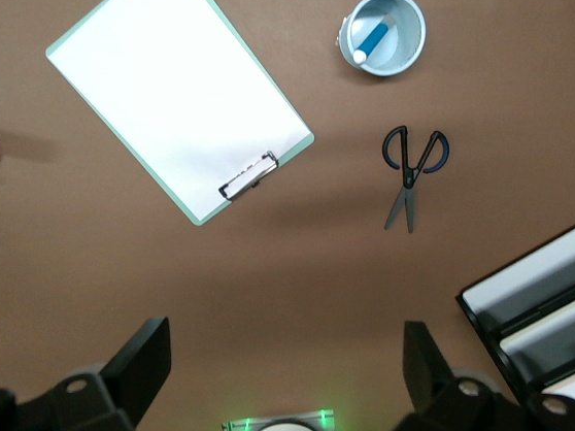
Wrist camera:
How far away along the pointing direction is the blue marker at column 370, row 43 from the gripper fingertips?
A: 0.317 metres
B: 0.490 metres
A
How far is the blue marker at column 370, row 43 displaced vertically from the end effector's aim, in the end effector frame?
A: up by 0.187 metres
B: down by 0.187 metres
A
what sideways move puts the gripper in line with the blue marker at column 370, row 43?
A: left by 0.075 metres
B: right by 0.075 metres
B
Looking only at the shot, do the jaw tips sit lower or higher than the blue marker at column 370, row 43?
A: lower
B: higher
A
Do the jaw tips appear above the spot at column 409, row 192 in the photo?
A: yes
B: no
B
